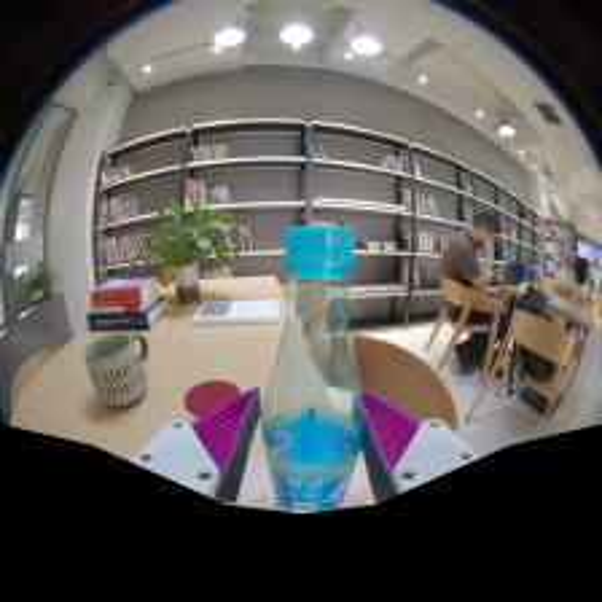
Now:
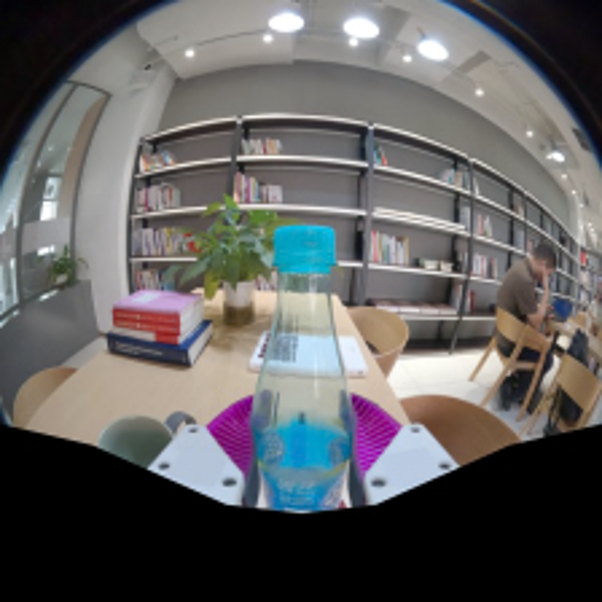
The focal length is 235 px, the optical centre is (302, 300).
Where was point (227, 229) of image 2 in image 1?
[174, 226]
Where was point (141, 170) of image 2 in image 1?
[102, 184]
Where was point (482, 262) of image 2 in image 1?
[428, 239]
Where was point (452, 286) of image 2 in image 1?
[400, 264]
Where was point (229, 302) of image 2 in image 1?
[179, 284]
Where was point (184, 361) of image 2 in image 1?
[144, 324]
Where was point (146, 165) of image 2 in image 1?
[107, 178]
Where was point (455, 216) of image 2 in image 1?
[397, 198]
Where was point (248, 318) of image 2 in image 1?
[195, 296]
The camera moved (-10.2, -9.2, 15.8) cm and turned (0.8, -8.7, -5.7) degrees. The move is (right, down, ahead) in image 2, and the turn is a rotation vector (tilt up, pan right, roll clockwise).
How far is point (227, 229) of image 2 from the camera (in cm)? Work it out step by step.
Match in image 1: (174, 226)
Lens distortion: too large to triangulate
Depth ≈ 63.4 cm
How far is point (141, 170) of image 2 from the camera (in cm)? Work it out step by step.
Match in image 1: (102, 184)
Lens distortion: too large to triangulate
Depth ≈ 159.3 cm
